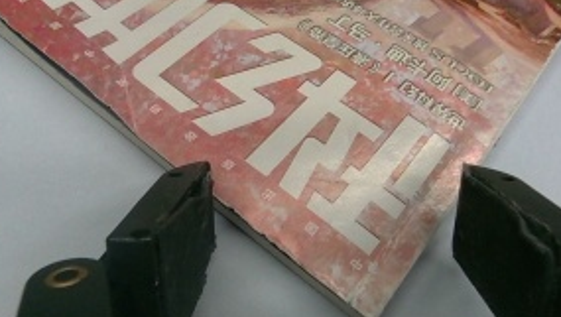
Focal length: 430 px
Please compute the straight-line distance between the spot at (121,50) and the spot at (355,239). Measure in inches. roughly 3.1 in
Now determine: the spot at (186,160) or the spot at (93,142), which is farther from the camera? the spot at (93,142)
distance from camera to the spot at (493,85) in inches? roughly 4.6 in
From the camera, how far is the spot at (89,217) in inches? roughly 4.4 in
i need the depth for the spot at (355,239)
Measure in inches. roughly 3.6 in
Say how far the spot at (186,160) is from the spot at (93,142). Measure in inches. roughly 1.5 in
